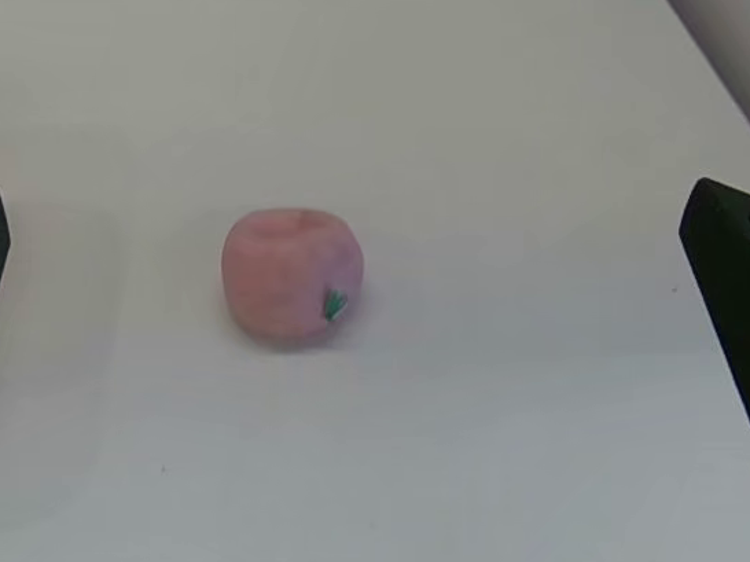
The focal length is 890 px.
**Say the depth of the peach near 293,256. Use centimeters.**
I'd say 36.9cm.

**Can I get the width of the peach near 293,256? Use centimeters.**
Maybe 6.0cm.

